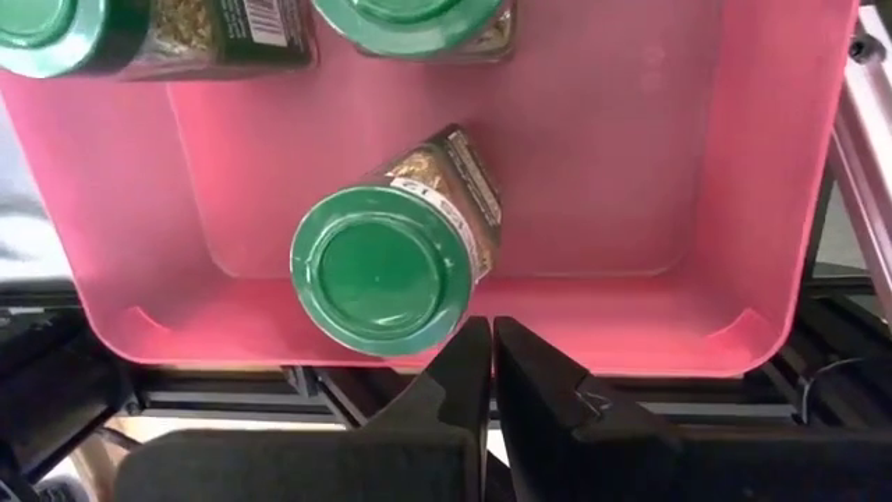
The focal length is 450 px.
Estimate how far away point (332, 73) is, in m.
0.202
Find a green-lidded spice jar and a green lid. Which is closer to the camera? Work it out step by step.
Green-lidded spice jar: pixel (395, 246), depth ≈ 11.0 cm
Green lid: pixel (400, 28), depth ≈ 8.9 cm
Comparison: 8.9 < 11.0
Answer: green lid
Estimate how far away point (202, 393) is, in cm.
26.8
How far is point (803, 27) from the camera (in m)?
0.132
